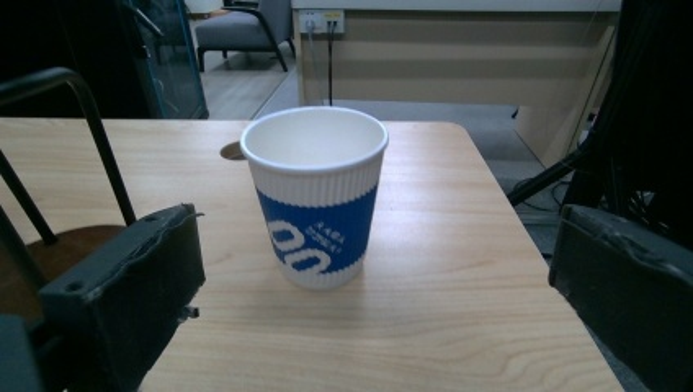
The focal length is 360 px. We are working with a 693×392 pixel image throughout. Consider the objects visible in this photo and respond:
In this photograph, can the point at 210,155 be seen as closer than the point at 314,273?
No

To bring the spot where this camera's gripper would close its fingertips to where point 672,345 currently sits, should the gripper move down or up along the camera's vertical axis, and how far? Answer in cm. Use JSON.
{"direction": "down", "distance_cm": 1.7}

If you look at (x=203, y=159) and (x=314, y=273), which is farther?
(x=203, y=159)

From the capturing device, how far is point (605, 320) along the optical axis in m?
0.072

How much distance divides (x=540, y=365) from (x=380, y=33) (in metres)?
1.382

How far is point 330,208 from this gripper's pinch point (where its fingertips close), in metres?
0.066

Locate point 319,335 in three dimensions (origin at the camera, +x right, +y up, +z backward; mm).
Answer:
(-14, -75, -192)

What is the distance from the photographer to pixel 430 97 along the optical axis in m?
1.482

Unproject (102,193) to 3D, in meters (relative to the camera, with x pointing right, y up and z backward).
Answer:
(-0.214, 0.003, -0.311)

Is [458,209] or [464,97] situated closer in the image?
[458,209]

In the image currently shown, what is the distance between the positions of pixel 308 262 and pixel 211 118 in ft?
7.655

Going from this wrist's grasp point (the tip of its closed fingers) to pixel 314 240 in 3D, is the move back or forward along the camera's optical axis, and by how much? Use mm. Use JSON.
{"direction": "forward", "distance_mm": 78}

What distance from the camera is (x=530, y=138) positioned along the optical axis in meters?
1.872

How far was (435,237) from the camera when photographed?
0.261 m

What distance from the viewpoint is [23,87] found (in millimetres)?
141

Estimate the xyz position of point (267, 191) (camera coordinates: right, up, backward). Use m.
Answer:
(-0.039, 0.002, -0.178)

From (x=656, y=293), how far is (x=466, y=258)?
18.4cm

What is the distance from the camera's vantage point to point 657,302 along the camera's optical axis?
0.201ft

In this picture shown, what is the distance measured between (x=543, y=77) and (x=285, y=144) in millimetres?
1516

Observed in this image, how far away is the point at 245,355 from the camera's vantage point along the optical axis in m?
0.182

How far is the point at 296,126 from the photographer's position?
222 mm

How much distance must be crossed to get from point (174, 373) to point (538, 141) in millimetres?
1960

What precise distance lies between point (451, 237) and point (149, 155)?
0.313m

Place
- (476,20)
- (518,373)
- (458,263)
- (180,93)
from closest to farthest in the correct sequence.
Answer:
(518,373)
(458,263)
(476,20)
(180,93)

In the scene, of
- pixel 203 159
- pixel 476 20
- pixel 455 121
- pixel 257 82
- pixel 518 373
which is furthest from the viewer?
pixel 257 82

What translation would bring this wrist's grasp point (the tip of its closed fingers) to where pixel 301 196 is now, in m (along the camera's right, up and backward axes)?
(-0.030, 0.008, -0.058)

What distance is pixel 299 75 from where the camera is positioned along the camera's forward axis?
1.464 meters
